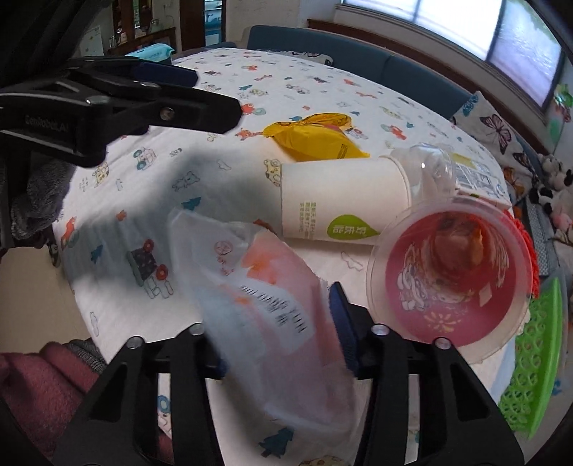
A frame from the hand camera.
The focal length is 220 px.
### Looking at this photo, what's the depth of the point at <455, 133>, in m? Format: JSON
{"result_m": 0.357}

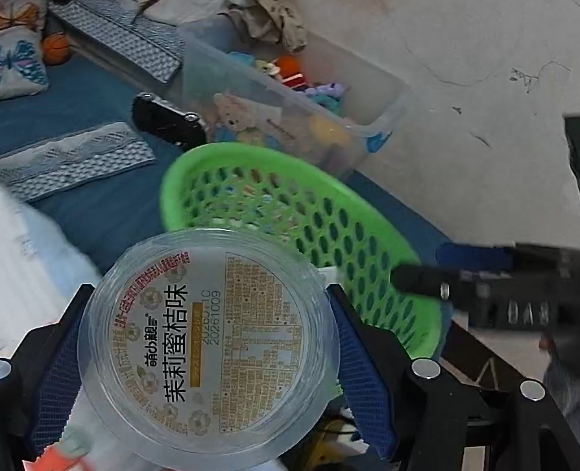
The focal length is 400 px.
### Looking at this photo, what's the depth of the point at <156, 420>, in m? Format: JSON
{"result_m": 0.094}

